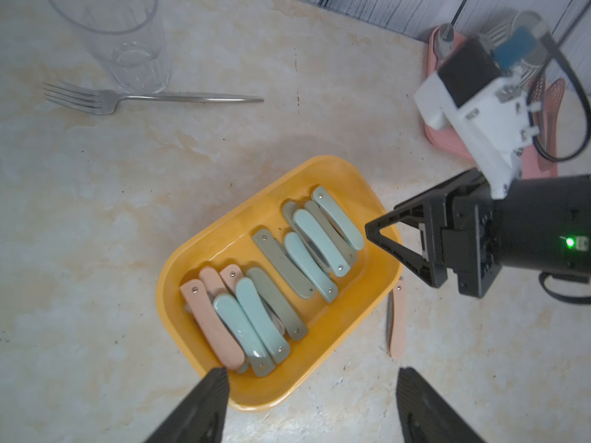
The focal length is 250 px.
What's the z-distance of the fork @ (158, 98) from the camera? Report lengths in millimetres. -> 302
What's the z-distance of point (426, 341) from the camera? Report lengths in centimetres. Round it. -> 34
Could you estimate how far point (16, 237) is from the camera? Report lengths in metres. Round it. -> 0.25
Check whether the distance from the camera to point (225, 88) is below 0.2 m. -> No.
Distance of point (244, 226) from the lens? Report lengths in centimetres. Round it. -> 30
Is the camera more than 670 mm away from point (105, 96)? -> No.
